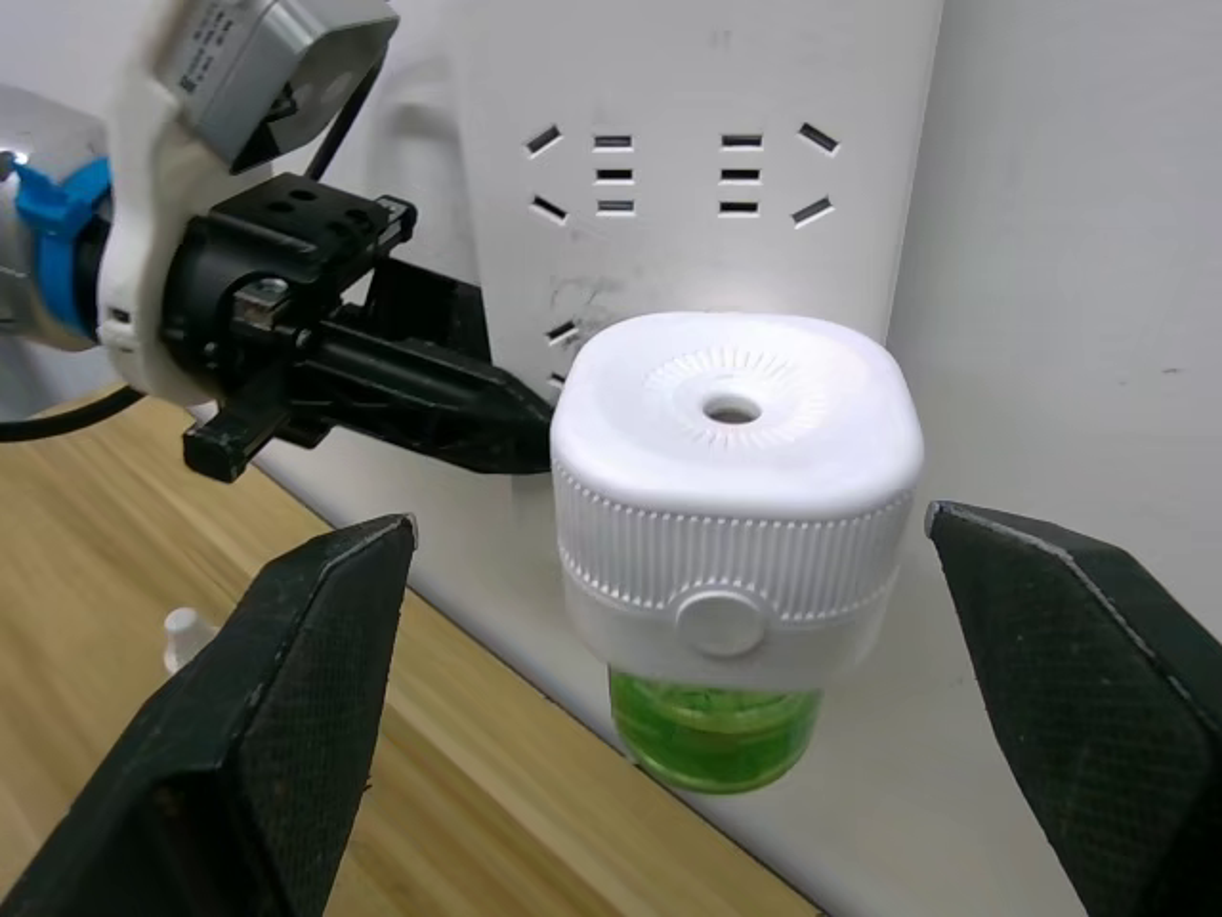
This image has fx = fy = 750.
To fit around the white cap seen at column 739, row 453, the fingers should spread 4.8 cm.
